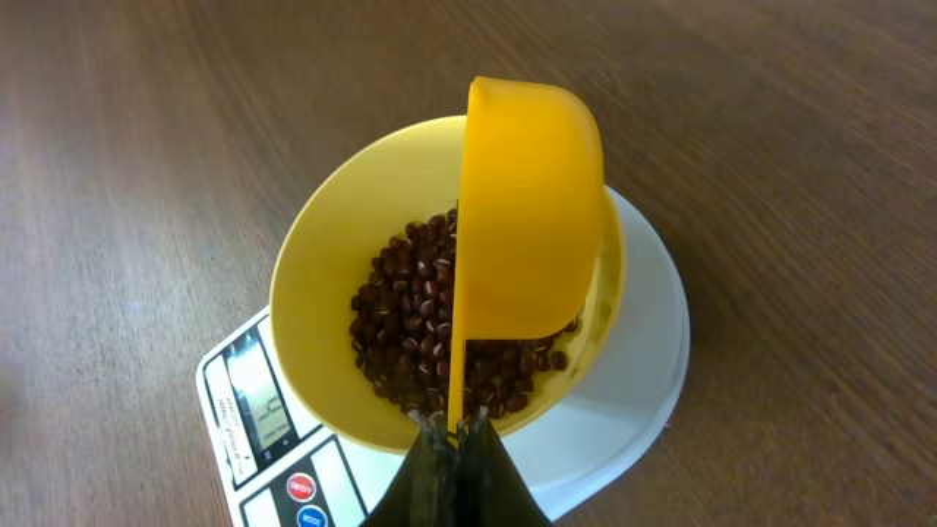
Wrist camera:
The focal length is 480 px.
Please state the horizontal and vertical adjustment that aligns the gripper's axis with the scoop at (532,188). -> 1.6 centimetres to the right, 4.1 centimetres up
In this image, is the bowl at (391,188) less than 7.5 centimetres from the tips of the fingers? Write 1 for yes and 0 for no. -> 0
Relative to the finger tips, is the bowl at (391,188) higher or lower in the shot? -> higher
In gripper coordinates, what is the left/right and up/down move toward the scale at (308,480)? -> 6.6 centimetres to the left, 9.6 centimetres down
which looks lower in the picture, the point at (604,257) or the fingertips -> the fingertips
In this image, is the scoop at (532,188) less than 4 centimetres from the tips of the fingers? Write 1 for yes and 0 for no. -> 0
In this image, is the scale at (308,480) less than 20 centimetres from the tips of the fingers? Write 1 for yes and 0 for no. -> 1
